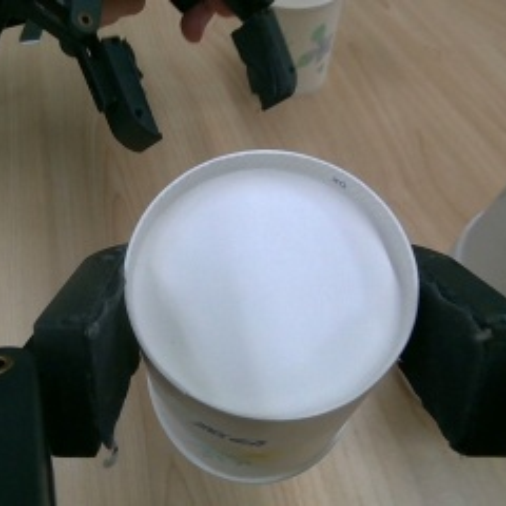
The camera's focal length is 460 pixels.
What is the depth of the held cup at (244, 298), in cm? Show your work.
True size ≈ 5.2 cm
Edge pixels: (139, 221), (367, 389)
Size in the image = √((367 − 139)² + (389 − 221)²) = 283 px
Depth = focal length × true size / size in the image = 460 × 5.2 / 283 = 8.5 cm
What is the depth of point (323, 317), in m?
0.083
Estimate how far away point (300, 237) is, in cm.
9.2
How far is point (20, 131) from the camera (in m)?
0.376
